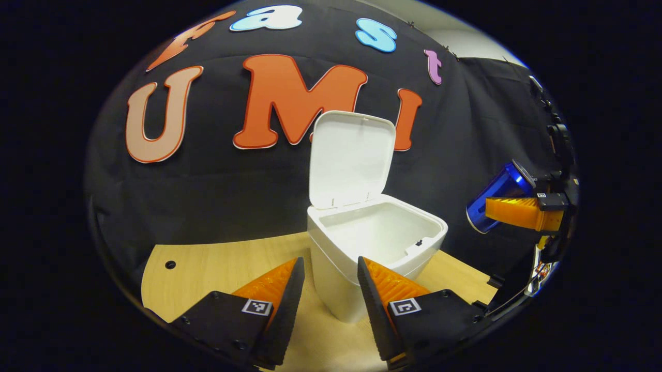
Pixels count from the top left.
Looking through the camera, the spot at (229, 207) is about 42.1 cm away.
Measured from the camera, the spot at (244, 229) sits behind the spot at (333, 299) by 21.5 cm.
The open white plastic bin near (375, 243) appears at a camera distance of 39.5 cm.
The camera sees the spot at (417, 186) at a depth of 75.4 cm.
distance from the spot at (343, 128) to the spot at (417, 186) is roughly 64.2 cm
